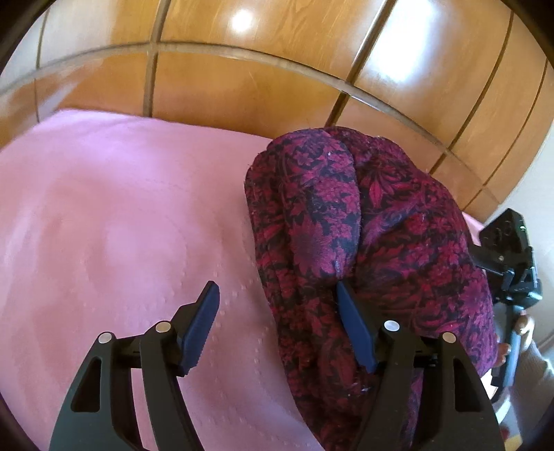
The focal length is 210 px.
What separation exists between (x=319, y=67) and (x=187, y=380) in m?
0.48

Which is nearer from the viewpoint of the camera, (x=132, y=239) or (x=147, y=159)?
(x=132, y=239)

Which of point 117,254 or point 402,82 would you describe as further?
point 402,82

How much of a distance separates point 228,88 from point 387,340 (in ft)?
1.43

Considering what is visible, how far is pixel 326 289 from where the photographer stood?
122 mm

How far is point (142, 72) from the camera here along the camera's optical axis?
0.26m

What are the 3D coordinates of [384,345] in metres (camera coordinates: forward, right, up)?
(0.066, 0.041, -0.044)

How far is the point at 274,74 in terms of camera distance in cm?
32.2

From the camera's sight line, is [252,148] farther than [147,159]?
Yes

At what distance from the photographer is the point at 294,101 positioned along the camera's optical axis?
1.211 ft

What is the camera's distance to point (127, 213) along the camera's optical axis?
0.18 metres

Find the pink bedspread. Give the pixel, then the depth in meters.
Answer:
(114,226), 0.163 meters

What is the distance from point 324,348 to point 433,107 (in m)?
0.59

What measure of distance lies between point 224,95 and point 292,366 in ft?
1.41

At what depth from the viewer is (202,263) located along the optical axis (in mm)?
175

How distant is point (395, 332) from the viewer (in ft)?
0.22

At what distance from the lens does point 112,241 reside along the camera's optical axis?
0.15m

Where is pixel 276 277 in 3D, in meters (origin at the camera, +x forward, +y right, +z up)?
(0.143, 0.000, -0.031)
